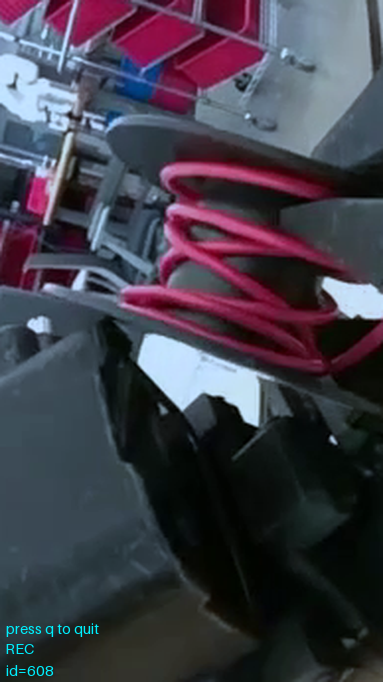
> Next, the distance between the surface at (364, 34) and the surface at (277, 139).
about 0.76 m
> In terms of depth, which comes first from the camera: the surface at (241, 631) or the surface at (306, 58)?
the surface at (241, 631)
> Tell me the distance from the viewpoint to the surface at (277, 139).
about 3.03 m
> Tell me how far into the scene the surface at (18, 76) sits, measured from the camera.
about 3.09 m
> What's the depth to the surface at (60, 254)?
about 3.54 m
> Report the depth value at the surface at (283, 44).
about 3.26 m
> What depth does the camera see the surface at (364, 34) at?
about 2.35 m
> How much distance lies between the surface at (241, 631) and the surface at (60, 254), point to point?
about 3.55 m
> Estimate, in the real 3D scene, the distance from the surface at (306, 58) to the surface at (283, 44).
about 0.46 m
